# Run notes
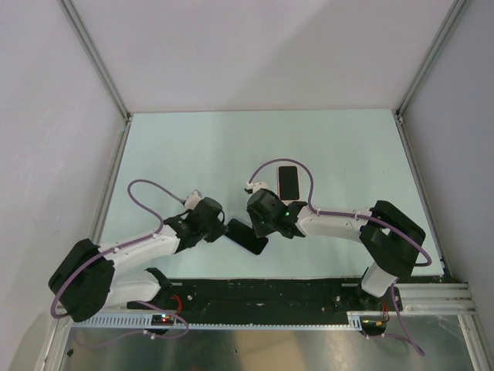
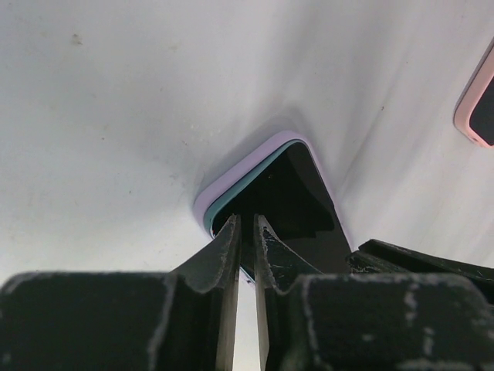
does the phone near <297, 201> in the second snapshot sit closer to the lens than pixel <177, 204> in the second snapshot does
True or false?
false

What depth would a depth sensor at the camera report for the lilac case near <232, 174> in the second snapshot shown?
6 in

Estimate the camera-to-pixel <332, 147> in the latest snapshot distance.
8 in

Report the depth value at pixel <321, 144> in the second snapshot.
7 in

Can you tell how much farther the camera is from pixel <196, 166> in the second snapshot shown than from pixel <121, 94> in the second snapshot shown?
1 in

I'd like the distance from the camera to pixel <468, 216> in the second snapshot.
14 in

